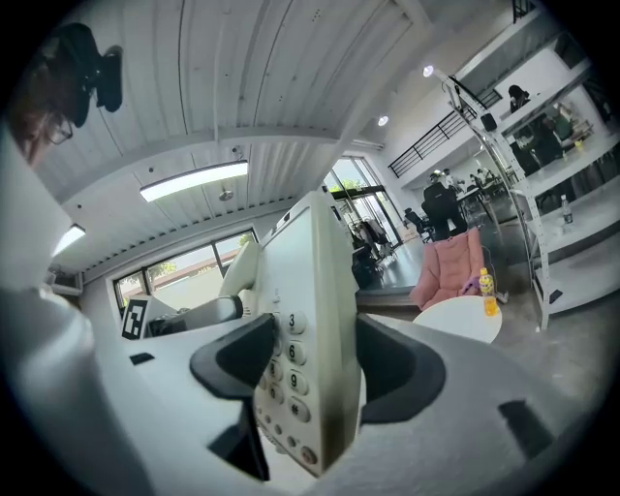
Query: What's the depth to the spot at pixel column 380, row 310? I need it in m. Use a full sentence.
Result: From the viewpoint of this photo, the spot at pixel column 380, row 310 is 2.01 metres away.
Query: What's the depth to the spot at pixel column 264, row 137? I need it in m. Use a full sentence.
Result: From the viewpoint of this photo, the spot at pixel column 264, row 137 is 1.40 metres away.
Query: What's the depth to the spot at pixel column 216, row 288? I need it in m. Use a full sentence.
Result: From the viewpoint of this photo, the spot at pixel column 216, row 288 is 2.62 metres away.
Query: What's the depth to the spot at pixel column 412, row 255? I need it in m. Use a full sentence.
Result: From the viewpoint of this photo, the spot at pixel column 412, row 255 is 3.67 metres away.
Query: What's the depth to the spot at pixel column 365, row 199? I need it in m. Use a full sentence.
Result: From the viewpoint of this photo, the spot at pixel column 365, row 199 is 5.51 metres away.
